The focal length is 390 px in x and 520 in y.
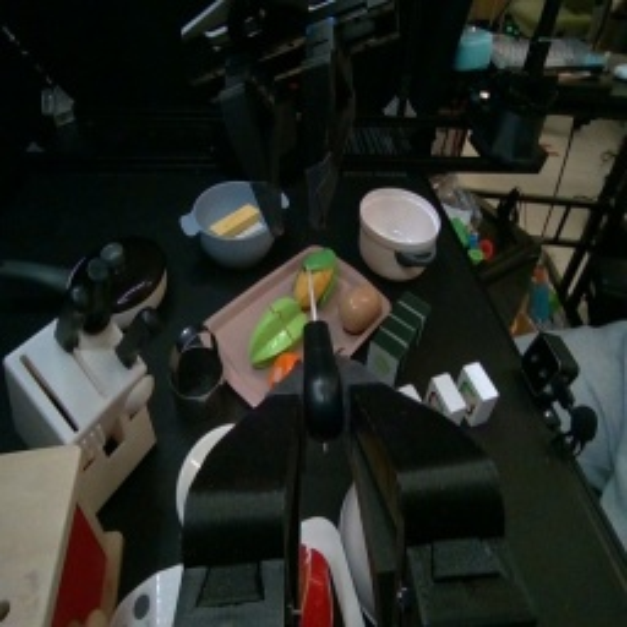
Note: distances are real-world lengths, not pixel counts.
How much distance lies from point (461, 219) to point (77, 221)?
81.9 centimetres

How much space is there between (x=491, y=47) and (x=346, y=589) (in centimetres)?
97.6

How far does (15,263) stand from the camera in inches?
17.96

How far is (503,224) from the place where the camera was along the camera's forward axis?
1011mm

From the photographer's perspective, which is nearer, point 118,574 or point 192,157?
point 118,574

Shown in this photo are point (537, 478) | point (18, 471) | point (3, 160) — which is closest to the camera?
point (18, 471)

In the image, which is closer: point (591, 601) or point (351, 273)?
point (591, 601)

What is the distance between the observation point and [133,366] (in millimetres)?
292

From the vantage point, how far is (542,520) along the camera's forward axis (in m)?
0.345

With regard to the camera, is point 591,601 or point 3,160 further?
point 3,160

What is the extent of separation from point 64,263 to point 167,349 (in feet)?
0.663

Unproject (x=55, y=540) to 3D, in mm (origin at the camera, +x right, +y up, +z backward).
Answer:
(-149, -96, -218)

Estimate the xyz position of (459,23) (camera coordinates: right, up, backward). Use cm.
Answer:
(30.6, 46.8, -80.7)

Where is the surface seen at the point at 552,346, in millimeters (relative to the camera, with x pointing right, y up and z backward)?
(249, -23, -400)

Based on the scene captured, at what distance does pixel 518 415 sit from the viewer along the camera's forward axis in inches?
16.17

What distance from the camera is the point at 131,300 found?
426 mm

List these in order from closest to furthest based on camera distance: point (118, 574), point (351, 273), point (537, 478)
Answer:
point (118, 574) < point (537, 478) < point (351, 273)

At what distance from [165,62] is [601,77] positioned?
108.2 centimetres

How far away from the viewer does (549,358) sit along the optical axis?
39.9cm

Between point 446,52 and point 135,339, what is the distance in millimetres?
829

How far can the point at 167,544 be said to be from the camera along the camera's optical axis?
12.46 inches

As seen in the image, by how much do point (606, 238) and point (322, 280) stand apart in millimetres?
1586

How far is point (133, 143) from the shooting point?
742 mm
